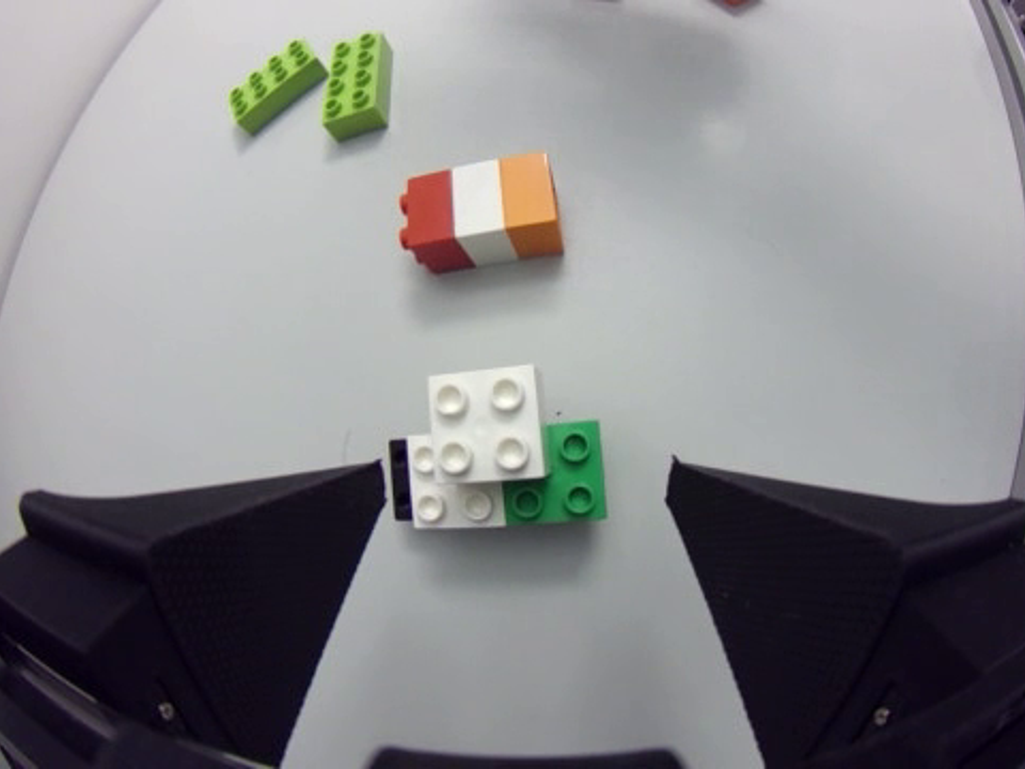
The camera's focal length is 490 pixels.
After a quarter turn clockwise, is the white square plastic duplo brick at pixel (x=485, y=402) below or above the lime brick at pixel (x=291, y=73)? Below.
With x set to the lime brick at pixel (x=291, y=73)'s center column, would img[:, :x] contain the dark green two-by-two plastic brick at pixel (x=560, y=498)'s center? No.
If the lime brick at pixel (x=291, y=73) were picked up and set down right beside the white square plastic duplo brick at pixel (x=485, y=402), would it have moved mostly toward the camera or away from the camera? Toward the camera.
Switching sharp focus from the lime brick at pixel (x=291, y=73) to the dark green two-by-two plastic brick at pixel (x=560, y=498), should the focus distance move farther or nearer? Nearer.
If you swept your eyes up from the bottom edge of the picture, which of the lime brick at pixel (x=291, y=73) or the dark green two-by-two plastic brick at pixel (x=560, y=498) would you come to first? The dark green two-by-two plastic brick.
